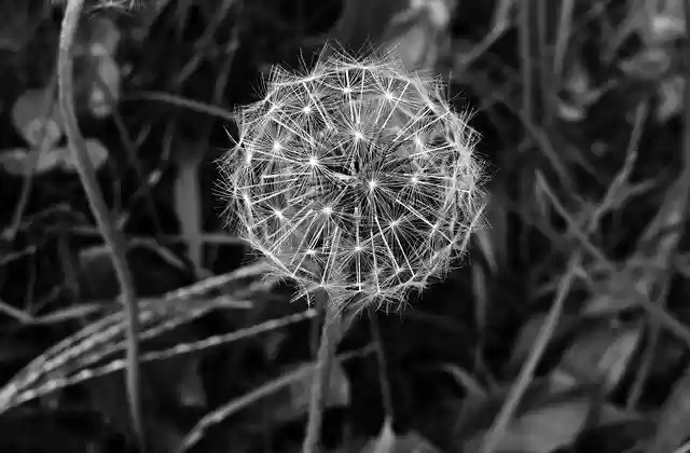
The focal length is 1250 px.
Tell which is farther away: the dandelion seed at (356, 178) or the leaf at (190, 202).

The leaf.

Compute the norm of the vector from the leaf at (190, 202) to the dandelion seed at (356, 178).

Approx. 7.7 cm.

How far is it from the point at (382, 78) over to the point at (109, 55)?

Approx. 7.8 cm.

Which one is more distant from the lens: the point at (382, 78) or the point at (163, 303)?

The point at (163, 303).

